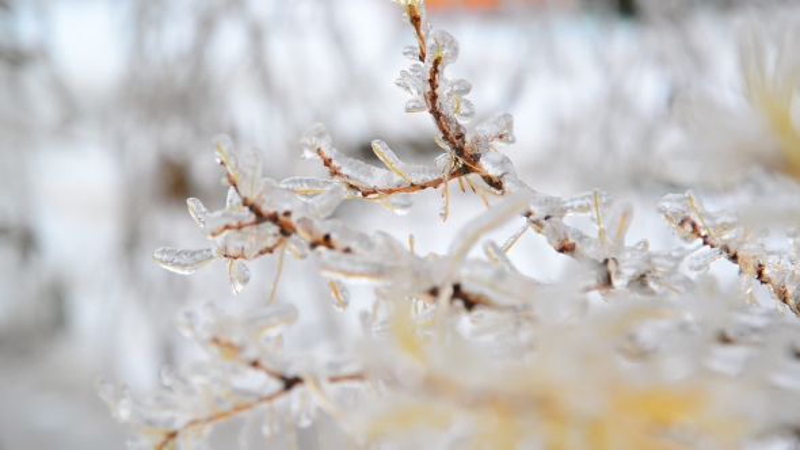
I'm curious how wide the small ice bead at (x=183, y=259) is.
About 0.8 centimeters.
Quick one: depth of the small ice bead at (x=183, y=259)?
Somewhere near 30.8 centimeters.
